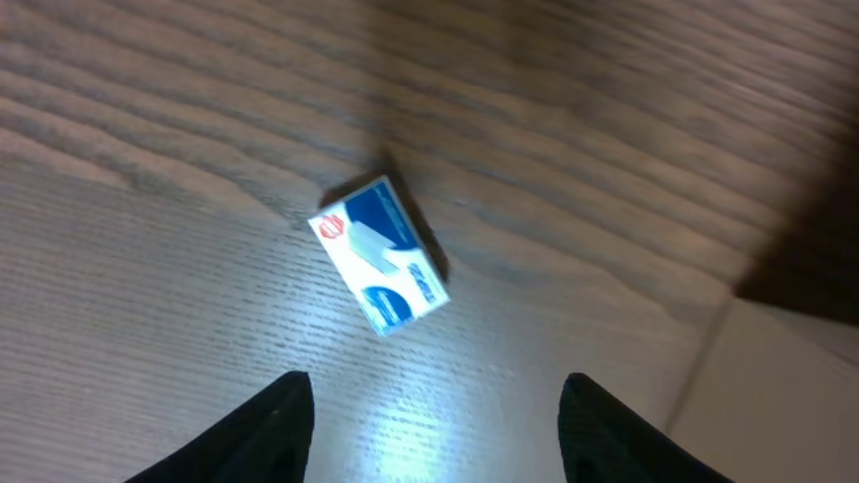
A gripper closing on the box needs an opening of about 31 mm.
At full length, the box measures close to 51 mm.
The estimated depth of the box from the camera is 154 mm.
